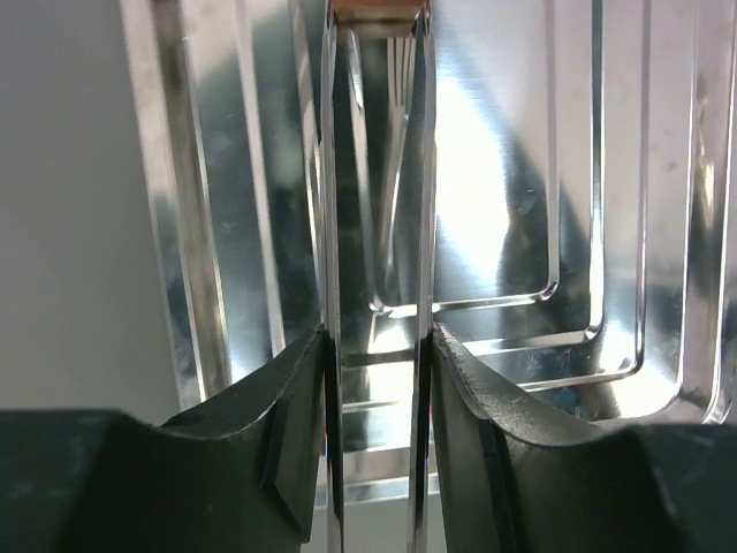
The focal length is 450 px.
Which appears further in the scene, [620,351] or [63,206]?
[620,351]

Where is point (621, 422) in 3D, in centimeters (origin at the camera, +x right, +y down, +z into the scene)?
(12.3, 7.2, 22.1)

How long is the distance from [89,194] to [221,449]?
177mm

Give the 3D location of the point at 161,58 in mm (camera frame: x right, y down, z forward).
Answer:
(-84, -86, 176)

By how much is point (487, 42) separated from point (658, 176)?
100 mm

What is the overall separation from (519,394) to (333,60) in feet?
0.50

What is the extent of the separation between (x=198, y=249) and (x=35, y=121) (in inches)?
3.20

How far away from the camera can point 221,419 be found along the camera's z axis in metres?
0.07

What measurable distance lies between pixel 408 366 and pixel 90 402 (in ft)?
0.47

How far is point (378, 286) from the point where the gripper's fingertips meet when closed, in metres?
0.06

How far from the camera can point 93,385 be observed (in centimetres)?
19.8

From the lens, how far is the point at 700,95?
201 millimetres

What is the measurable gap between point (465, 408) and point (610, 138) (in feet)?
0.57

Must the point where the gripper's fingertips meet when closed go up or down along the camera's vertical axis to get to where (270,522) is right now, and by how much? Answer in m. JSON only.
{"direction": "down", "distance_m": 0.021}

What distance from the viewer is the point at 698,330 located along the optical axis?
0.716 ft

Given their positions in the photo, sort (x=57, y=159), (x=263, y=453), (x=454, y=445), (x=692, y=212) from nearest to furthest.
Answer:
(x=263, y=453) < (x=454, y=445) < (x=57, y=159) < (x=692, y=212)

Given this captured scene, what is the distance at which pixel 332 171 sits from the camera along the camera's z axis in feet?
0.62

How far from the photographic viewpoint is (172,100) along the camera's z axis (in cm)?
17.9

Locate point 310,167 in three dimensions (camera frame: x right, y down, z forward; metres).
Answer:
(-0.027, -0.047, 0.192)

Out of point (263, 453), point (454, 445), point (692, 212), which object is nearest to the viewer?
point (263, 453)

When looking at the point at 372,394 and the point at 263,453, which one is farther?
the point at 372,394

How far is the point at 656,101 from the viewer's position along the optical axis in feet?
0.66

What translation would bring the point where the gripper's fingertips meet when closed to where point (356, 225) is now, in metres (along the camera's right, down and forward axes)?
(-0.009, -0.042, 0.048)

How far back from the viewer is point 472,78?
0.19 m

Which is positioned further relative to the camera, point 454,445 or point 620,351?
point 620,351

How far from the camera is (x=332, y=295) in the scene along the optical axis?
19.6 centimetres

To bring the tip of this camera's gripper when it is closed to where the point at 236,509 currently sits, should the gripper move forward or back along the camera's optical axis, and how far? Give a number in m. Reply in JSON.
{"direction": "back", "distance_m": 0.089}
